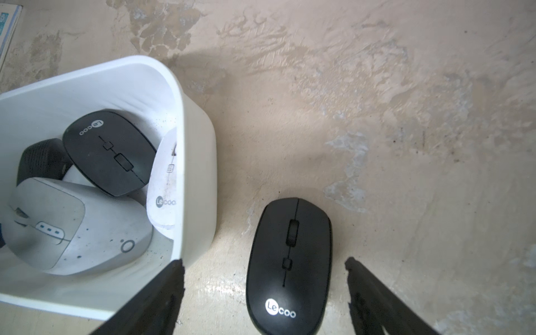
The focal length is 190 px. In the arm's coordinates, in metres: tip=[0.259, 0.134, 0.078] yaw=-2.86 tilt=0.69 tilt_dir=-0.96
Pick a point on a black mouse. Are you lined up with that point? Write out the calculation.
Black mouse: at (290, 260)
Going straight down, the gripper lands at: (281, 252)
Error right in the picture ≈ 0.006 m
Error up in the picture ≈ -0.004 m
Picture right, in the arm's axes = (cos(yaw), sin(yaw)) = (cos(-2.86), sin(-2.86)) = (-0.961, -0.278)
Picture up, in the arm's axes = (-sin(yaw), cos(yaw)) = (0.278, -0.961)
Move = error right × picture right + error up × picture up = 0.006 × (-0.961, -0.278) + (-0.004) × (0.278, -0.961) = (-0.007, 0.002) m
Goal = tip + move = (0.259, 0.134) + (-0.007, 0.002) = (0.252, 0.136) m
Distance to move = √((-0.007)² + 0.002²) = 0.007 m
Lined up (within 0.02 m)? 0.007 < 0.02, so yes
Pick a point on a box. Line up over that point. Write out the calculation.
Box: at (196, 162)
Going straight down, the gripper lands at: (281, 252)
Error right in the picture ≈ -0.056 m
Error up in the picture ≈ 0.059 m
Picture right, in the arm's axes = (cos(yaw), sin(yaw)) = (cos(-2.86), sin(-2.86)) = (-0.961, -0.278)
Picture up, in the arm's axes = (-sin(yaw), cos(yaw)) = (0.278, -0.961)
Move = error right × picture right + error up × picture up = -0.056 × (-0.961, -0.278) + 0.059 × (0.278, -0.961) = (0.070, -0.041) m
Goal = tip + move = (0.259, 0.134) + (0.070, -0.041) = (0.329, 0.093) m
Distance to move = √(0.070² + (-0.041)²) = 0.081 m
Lined up already (within 0.02 m)? 0.081 ≥ 0.02, so no
